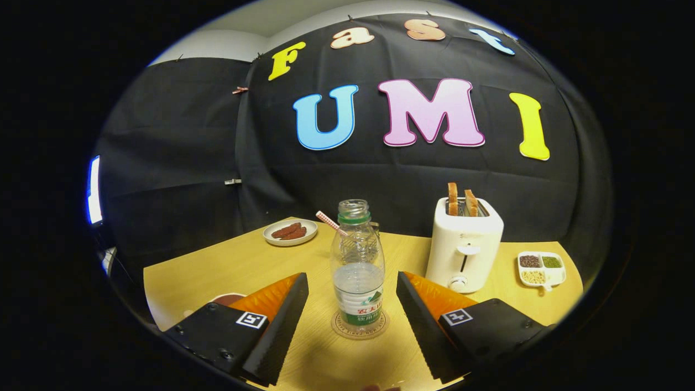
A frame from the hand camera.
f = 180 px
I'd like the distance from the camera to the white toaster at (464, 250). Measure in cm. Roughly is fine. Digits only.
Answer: 20
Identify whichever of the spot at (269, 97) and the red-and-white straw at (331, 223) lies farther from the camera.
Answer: spot at (269, 97)
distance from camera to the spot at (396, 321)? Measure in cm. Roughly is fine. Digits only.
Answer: 19
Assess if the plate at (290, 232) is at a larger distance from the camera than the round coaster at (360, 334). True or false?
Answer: True.
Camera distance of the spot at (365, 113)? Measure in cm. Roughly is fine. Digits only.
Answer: 60
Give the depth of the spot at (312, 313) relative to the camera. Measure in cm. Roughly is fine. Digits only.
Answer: 23
